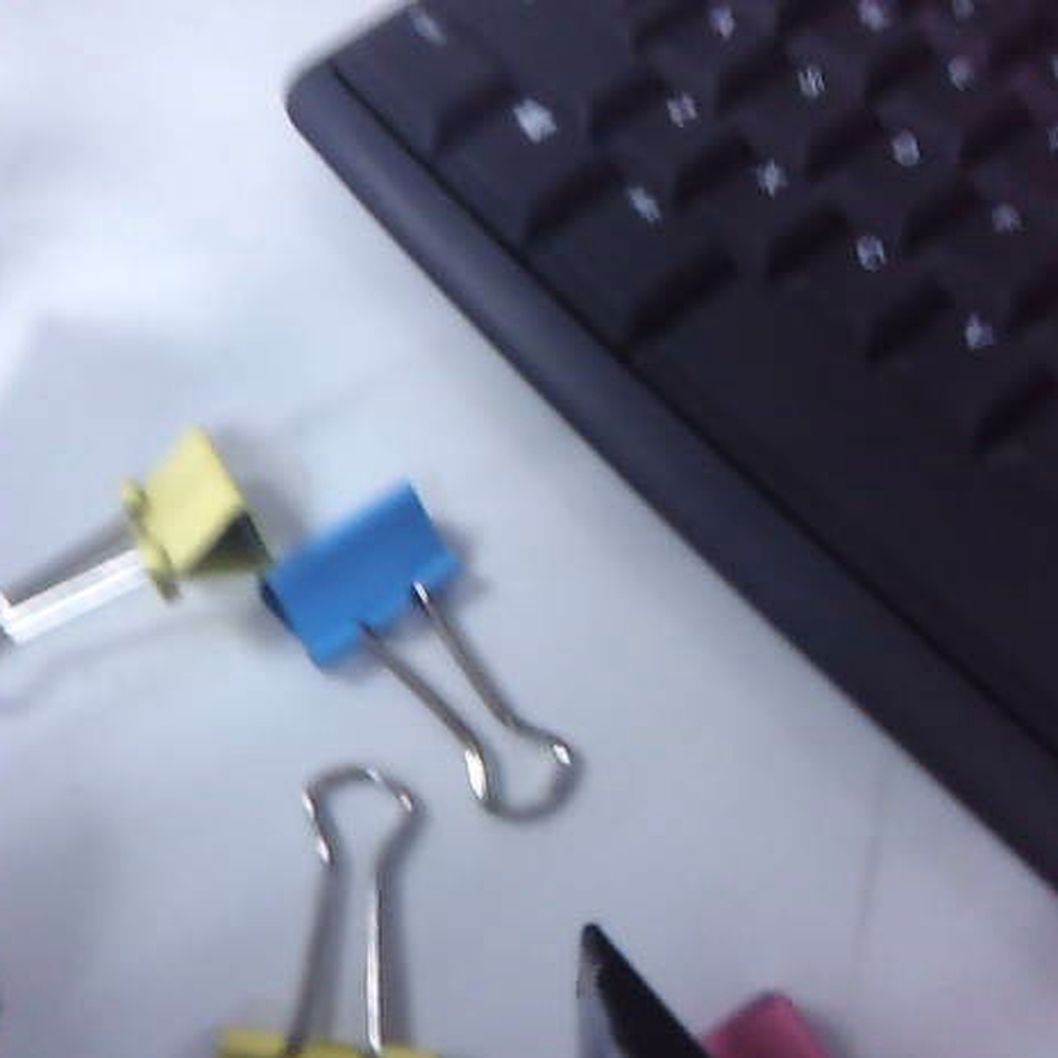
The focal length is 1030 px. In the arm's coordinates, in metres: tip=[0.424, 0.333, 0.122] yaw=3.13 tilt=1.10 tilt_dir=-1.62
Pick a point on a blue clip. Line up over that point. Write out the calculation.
Blue clip: pixel (364, 571)
Going straight down, the gripper lands at: (293, 996)
Gap right in the image: about 0.006 m
Gap up in the image: about 0.053 m
Image right, in the arm's axes = (cos(yaw), sin(yaw)) = (cos(3.13), sin(3.13)) = (-1.000, 0.012)
Image up, in the arm's axes = (-sin(yaw), cos(yaw)) = (-0.012, -1.000)
Move = gap right * image right + gap up * image up = 0.006 * (-1.000, 0.012) + 0.053 * (-0.012, -1.000) = (-0.007, -0.053) m
New position = tip + move = (0.424, 0.333) + (-0.007, -0.053) = (0.417, 0.280) m
Length of the move = sqrt((-0.007)^2 + (-0.053)^2) = 0.053 m
Lined up to begin with (within 0.02 m)? 0.053 >= 0.02, so no
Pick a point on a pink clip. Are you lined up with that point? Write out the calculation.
Pink clip: pixel (777, 1043)
Going straight down, the gripper lands at: (293, 996)
Gap right in the image: about 0.055 m
Gap up in the image: about -0.004 m
Image right, in the arm's axes = (cos(yaw), sin(yaw)) = (cos(3.13), sin(3.13)) = (-1.000, 0.012)
Image up, in the arm's axes = (-sin(yaw), cos(yaw)) = (-0.012, -1.000)
Move = gap right * image right + gap up * image up = 0.055 * (-1.000, 0.012) + (-0.004) * (-0.012, -1.000) = (-0.055, 0.005) m
New position = tip + move = (0.424, 0.333) + (-0.055, 0.005) = (0.369, 0.338) m
Length of the move = sqrt((-0.055)^2 + 0.005^2) = 0.055 m
Lined up (within 0.02 m)? 0.055 >= 0.02, so no
